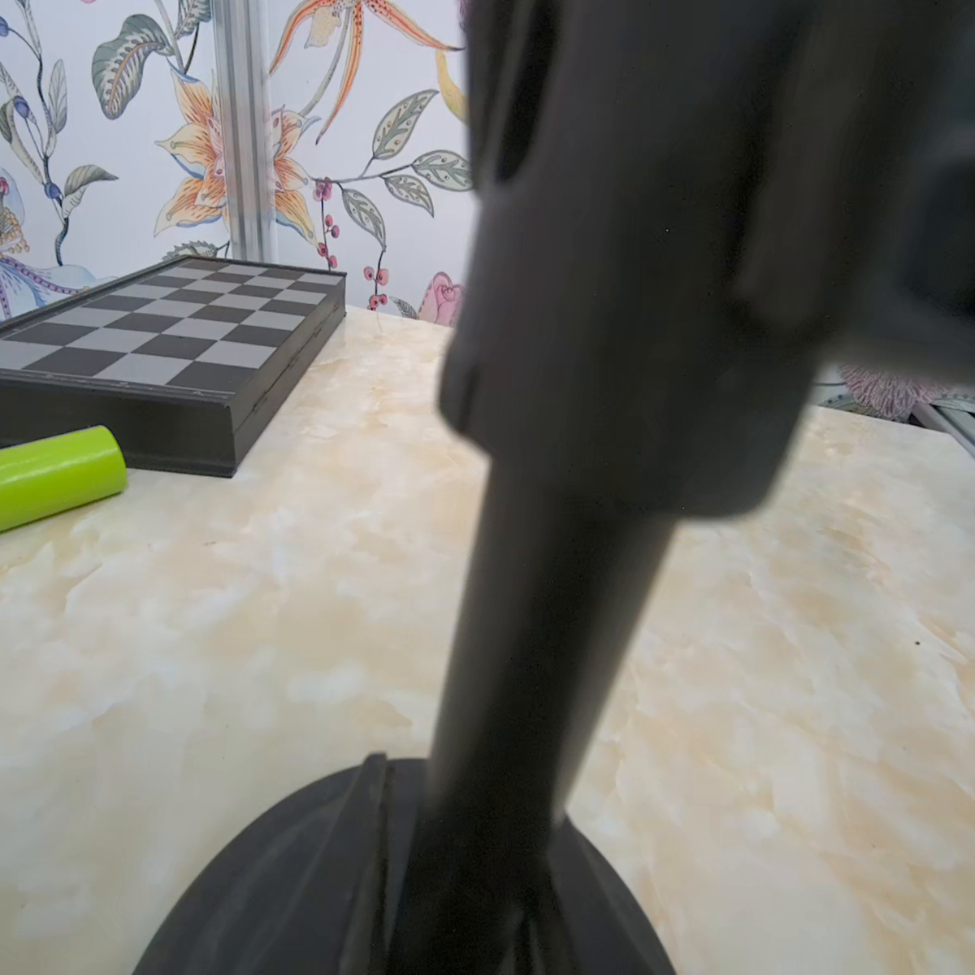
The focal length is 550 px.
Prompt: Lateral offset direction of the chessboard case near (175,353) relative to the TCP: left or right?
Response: left

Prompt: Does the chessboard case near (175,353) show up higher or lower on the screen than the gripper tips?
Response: Higher

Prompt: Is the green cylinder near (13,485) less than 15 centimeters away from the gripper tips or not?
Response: No

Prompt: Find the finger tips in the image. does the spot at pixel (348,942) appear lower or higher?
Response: Lower

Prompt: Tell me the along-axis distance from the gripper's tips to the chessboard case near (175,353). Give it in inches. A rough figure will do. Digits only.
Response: 10

